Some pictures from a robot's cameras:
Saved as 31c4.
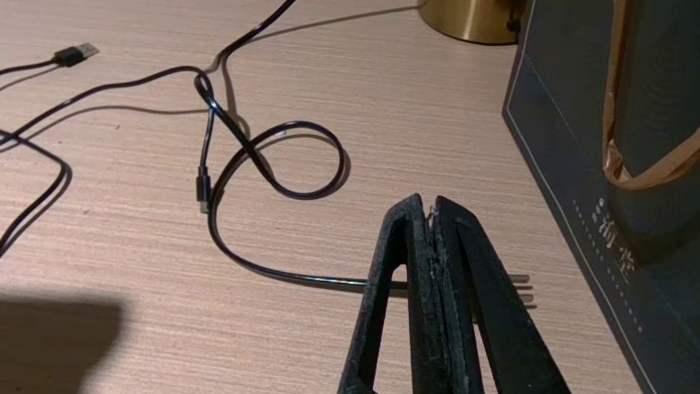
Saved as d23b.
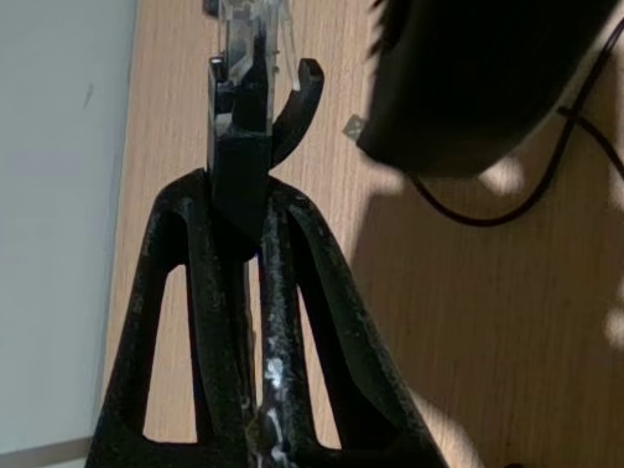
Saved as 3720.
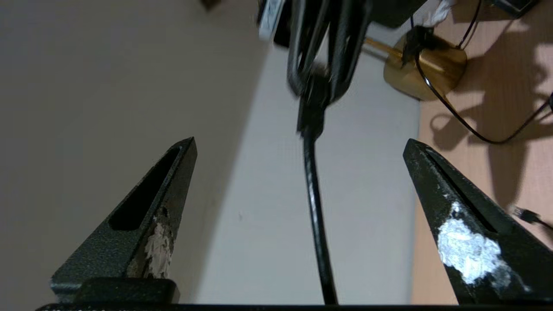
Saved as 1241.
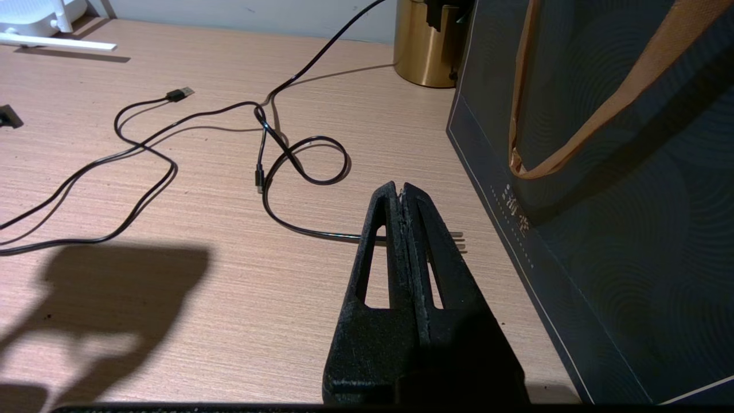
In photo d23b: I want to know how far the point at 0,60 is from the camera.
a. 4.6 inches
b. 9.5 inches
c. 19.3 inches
c.

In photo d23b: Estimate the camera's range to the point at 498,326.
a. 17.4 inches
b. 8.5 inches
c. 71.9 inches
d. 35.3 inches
a.

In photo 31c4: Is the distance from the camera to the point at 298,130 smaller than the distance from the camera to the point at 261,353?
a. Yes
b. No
b.

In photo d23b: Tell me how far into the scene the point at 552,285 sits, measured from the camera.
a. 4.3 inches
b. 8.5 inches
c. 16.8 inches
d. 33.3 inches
c.

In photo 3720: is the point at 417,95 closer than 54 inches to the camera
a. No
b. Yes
b.

